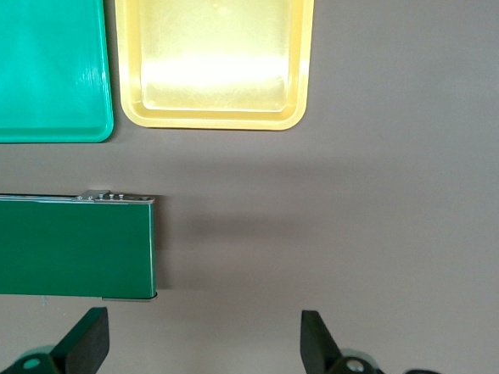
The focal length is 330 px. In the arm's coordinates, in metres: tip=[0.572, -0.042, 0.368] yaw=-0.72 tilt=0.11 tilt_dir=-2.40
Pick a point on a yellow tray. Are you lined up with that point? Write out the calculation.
Yellow tray: pixel (211, 60)
Where the gripper would land: (222, 184)
Gap right in the picture ≈ -0.013 m
Gap up in the picture ≈ 0.186 m
Picture right, in the arm's axes = (cos(yaw), sin(yaw)) = (cos(-0.72), sin(-0.72)) = (0.752, -0.659)
Picture up, in the arm's axes = (-sin(yaw), cos(yaw)) = (0.659, 0.752)
Move = gap right * picture right + gap up * picture up = -0.013 * (0.752, -0.659) + 0.186 * (0.659, 0.752) = (0.113, 0.148) m
Goal = tip + move = (0.572, -0.042) + (0.113, 0.148) = (0.685, 0.106) m
Length of the move = sqrt(0.113^2 + 0.148^2) = 0.186 m
Lined up (within 0.02 m)? 0.186 >= 0.02, so no
